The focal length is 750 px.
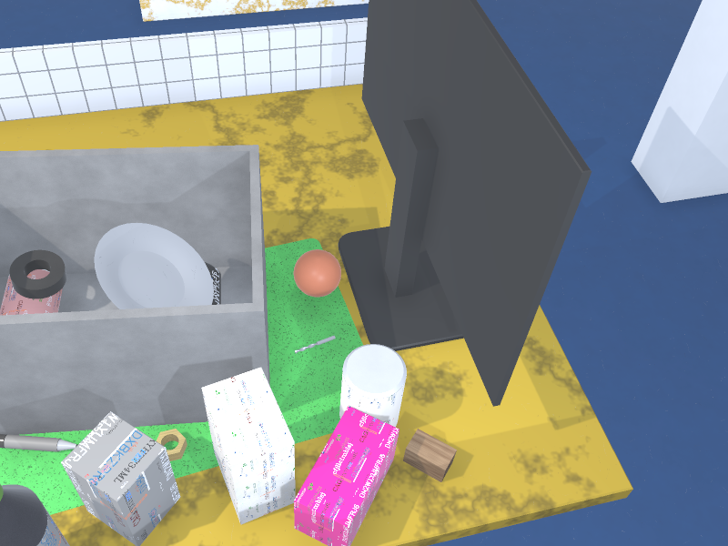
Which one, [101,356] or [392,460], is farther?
[392,460]

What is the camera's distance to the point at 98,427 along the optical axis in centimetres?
77.5

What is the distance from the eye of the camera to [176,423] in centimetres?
91.8

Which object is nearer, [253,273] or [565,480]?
[253,273]

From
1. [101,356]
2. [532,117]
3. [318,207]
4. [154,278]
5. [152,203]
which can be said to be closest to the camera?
[532,117]

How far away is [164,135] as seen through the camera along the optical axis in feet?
4.149

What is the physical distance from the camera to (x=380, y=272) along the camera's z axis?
1084 mm

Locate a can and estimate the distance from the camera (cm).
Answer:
(373,382), 84.6 cm

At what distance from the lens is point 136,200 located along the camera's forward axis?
96.4 centimetres

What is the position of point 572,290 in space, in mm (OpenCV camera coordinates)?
(551, 47, 1971)

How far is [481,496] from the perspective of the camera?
0.883 metres

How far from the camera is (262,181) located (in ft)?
3.957

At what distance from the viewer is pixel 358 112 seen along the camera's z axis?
1337mm

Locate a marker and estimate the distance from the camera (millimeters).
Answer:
(35, 443), 875 millimeters

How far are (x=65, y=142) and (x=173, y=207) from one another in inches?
14.89

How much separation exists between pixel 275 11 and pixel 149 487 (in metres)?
2.310

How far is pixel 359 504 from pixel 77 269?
54.0 cm

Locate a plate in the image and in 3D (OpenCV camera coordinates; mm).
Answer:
(151, 268), at (-257, -5, 903)

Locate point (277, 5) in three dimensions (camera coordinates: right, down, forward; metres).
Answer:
(-0.319, -0.979, 2.737)

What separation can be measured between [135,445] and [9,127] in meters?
0.738
